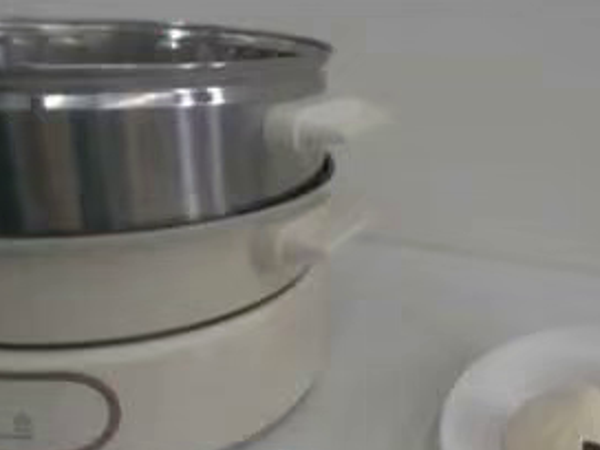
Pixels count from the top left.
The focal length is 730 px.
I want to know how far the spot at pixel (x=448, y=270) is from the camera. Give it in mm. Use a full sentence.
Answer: The estimated depth of the spot at pixel (x=448, y=270) from the camera is 689 mm.
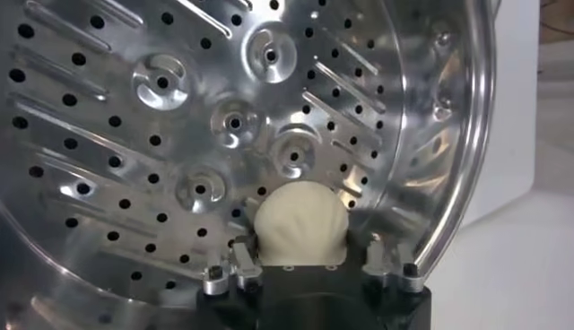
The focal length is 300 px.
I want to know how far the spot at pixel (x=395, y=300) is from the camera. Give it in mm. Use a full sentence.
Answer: The estimated depth of the spot at pixel (x=395, y=300) from the camera is 143 mm.
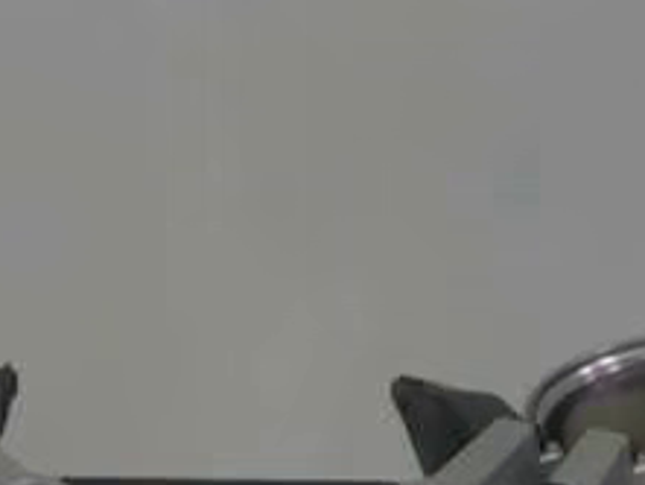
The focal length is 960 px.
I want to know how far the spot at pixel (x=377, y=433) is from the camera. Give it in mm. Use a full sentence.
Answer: The estimated depth of the spot at pixel (x=377, y=433) from the camera is 712 mm.
